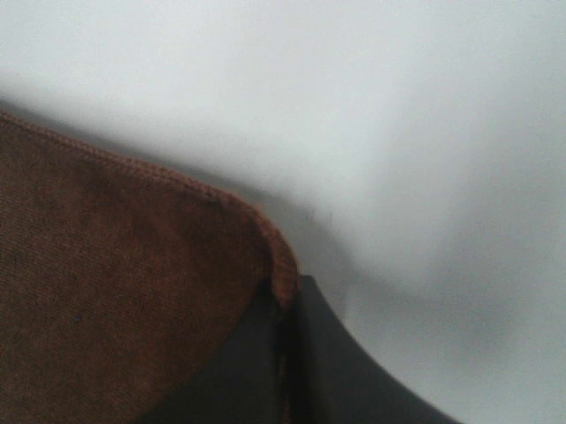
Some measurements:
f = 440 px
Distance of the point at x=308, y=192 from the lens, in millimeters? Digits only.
141

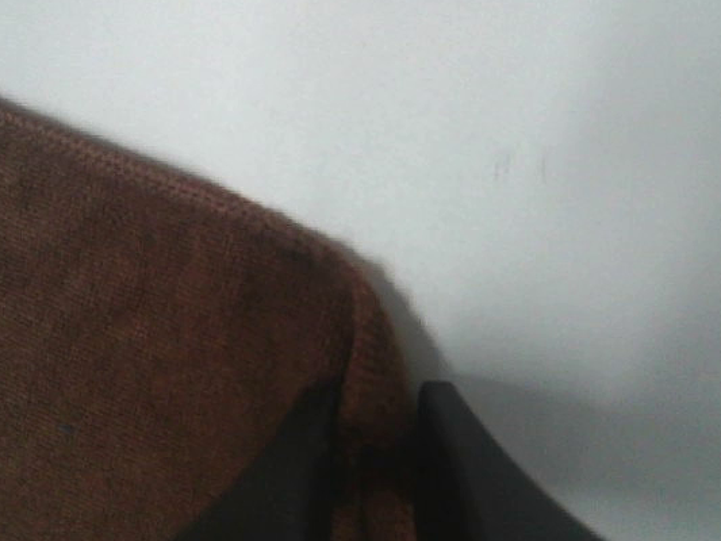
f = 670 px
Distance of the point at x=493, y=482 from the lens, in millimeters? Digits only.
83

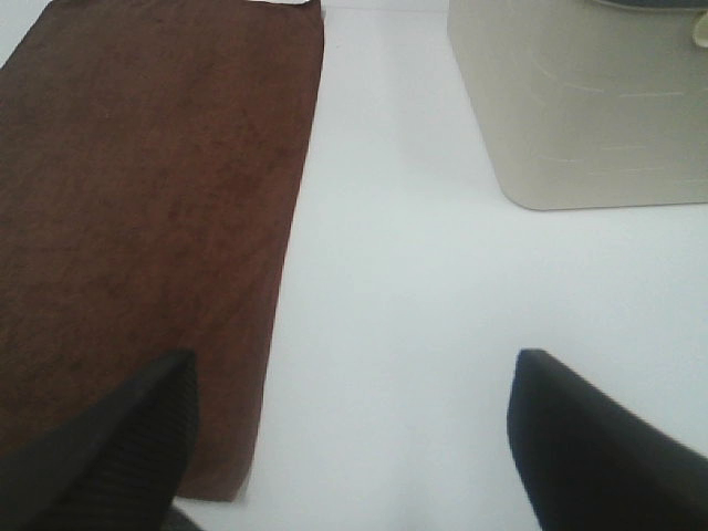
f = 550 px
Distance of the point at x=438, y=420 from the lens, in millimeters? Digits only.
283

